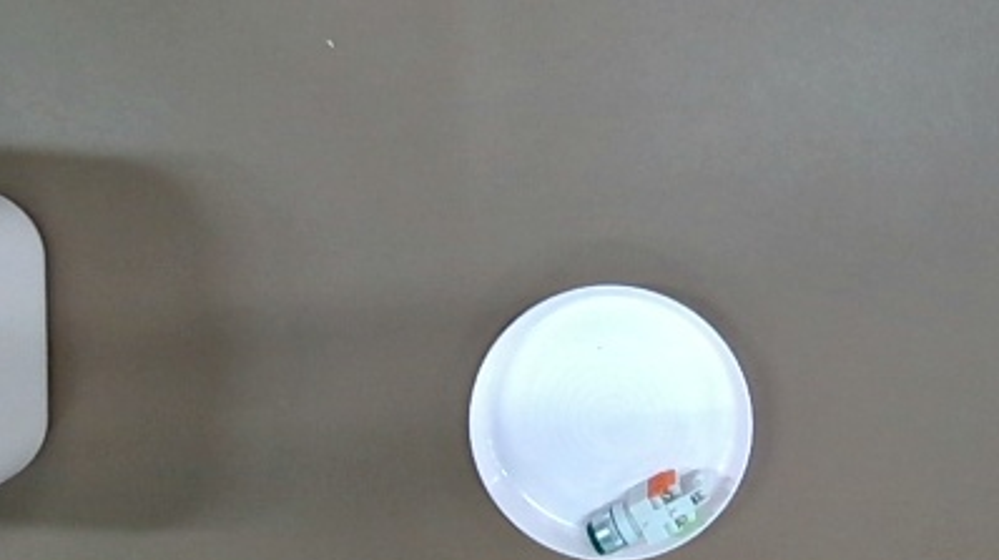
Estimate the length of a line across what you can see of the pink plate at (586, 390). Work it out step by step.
Physical span ≈ 18.3 cm
Opposite edges: (470, 424), (751, 424)
Apparent span = 751 − 470 = 281 px
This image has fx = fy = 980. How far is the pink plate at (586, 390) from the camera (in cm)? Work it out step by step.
Distance from the camera = focal length × physical span ÷ apparent span = 980 × 18.3 ÷ 281 = 63.8 cm
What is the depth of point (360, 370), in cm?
64.8
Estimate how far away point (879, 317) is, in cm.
63.5
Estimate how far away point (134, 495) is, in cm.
66.0
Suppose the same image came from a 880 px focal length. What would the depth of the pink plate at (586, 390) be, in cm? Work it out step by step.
Distance from the camera = focal length × physical span ÷ apparent span = 880 × 18.3 ÷ 281 = 57.3 cm
